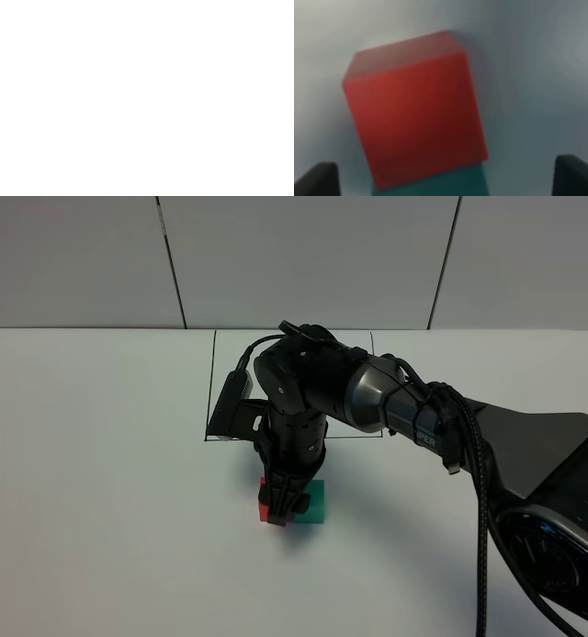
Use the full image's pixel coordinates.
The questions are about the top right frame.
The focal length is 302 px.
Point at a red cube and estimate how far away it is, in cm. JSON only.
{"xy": [414, 120], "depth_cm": 9.8}
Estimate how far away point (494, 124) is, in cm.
14.3
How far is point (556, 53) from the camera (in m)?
0.138
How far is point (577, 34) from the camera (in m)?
0.137
